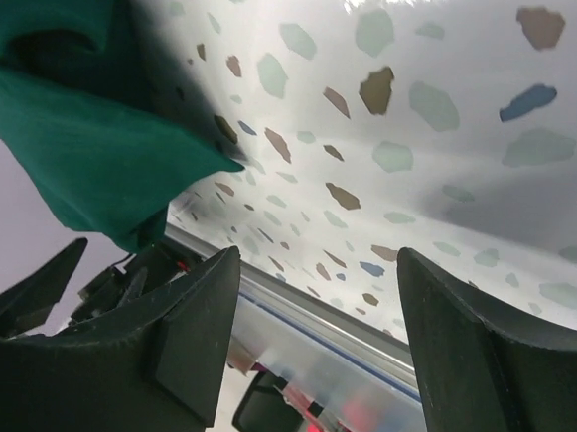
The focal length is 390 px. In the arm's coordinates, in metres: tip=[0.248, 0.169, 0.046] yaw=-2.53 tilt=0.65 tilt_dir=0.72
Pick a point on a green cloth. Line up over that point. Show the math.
Green cloth: pixel (107, 163)
Where the gripper would land: (375, 190)
Gap right in the image ≈ -0.146 m
Gap up in the image ≈ -0.033 m, ignoring height (the point only appears above the landing spot because of the viewpoint)
Image right, in the arm's axes = (cos(yaw), sin(yaw)) = (cos(-2.53), sin(-2.53)) = (-0.819, -0.574)
Image up, in the arm's axes = (-sin(yaw), cos(yaw)) = (0.574, -0.819)
Move = gap right × image right + gap up × image up = -0.146 × (-0.819, -0.574) + (-0.033) × (0.574, -0.819) = (0.101, 0.111) m
Target = tip + move = (0.248, 0.169) + (0.101, 0.111) = (0.349, 0.280) m
Length of the move = √(0.101² + 0.111²) = 0.150 m
Already lined up (within 0.02 m)? 0.150 ≥ 0.02, so no
